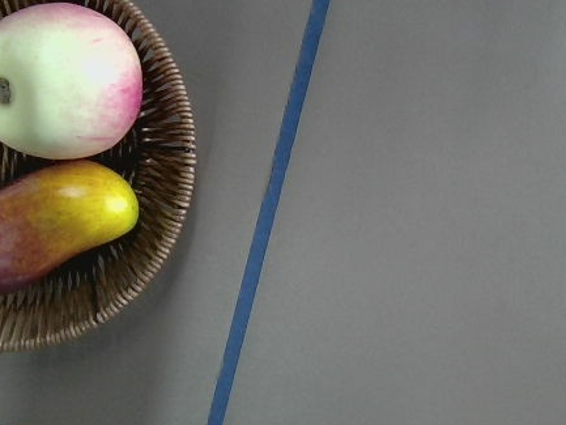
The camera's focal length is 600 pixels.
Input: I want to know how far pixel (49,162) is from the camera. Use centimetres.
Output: Somewhere near 37.7 centimetres.
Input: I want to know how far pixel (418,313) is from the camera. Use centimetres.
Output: Somewhere near 38.8 centimetres.
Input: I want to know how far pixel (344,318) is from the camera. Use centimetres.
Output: Somewhere near 39.0 centimetres.
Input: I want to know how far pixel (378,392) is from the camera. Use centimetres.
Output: Somewhere near 39.6 centimetres.
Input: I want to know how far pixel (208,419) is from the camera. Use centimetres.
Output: Somewhere near 40.3 centimetres.
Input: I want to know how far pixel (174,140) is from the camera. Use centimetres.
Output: Somewhere near 34.5 centimetres.
